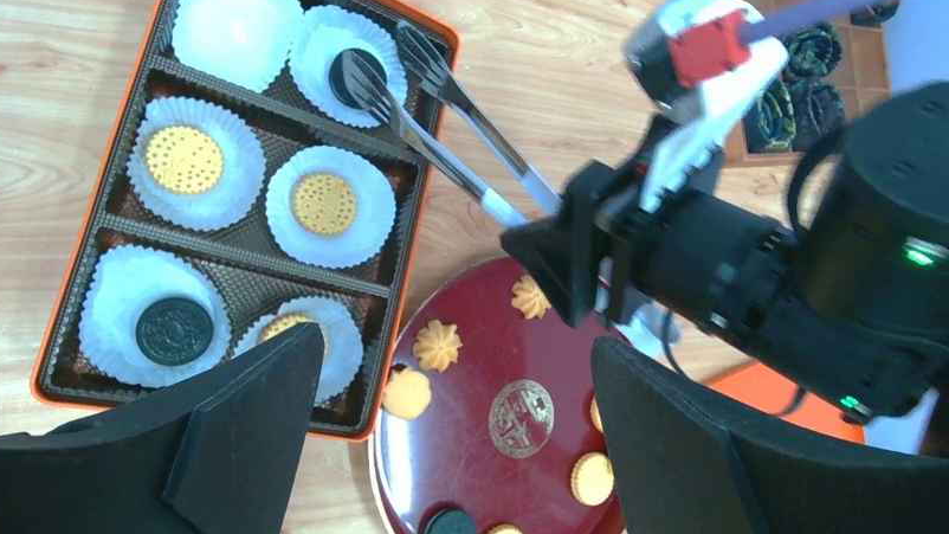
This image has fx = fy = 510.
(1) Which of these two is farther away from the gripper's fingertips: the round black cookie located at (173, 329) or the dark red plate located at (483, 456)?
Solution: The dark red plate
(2) Which way, right or left, must a person slide the orange box located at (257, 276) in this image to put it in line with the gripper?
Solution: Right
(3) Would the fingertips stop short of the orange box located at (257, 276) with the gripper advancing 10 inches? (Y/N)
Solution: N
